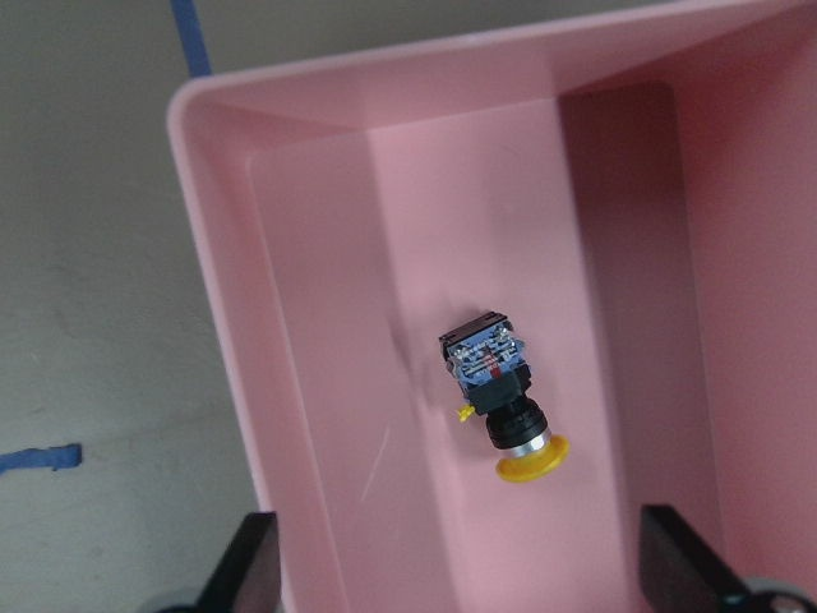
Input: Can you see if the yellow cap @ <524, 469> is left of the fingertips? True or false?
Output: false
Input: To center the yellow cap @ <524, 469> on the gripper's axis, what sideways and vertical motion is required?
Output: right by 1.6 inches / down by 1.3 inches
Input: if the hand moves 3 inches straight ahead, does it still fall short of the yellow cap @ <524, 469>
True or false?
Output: true
